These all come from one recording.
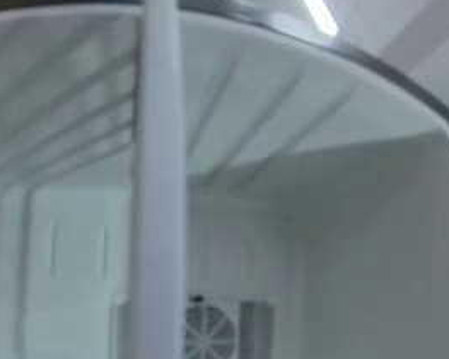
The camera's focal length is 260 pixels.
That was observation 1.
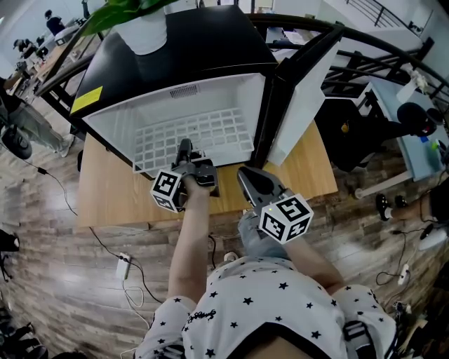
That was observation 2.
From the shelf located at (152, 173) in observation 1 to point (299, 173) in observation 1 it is twenty-three centimetres.
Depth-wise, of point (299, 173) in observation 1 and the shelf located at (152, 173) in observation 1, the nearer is the shelf located at (152, 173) in observation 1.
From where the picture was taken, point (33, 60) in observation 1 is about twelve centimetres away.
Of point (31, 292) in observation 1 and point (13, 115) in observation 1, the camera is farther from point (31, 292) in observation 1.
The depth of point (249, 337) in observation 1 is twenty-seven centimetres.
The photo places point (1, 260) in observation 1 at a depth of nineteen centimetres.
